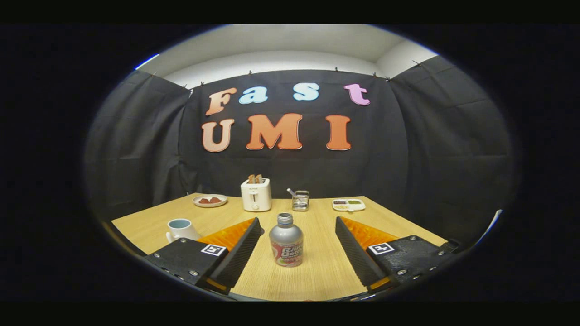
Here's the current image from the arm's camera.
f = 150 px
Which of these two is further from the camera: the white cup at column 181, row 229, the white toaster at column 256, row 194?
The white toaster.
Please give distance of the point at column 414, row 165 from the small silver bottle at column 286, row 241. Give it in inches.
41.5 in.
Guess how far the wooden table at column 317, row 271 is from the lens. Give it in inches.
10.3 in.
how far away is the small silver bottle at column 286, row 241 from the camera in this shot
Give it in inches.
10.8 in.
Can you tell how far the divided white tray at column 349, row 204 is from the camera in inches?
29.7 in.
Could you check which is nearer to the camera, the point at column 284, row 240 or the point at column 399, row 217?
The point at column 284, row 240.
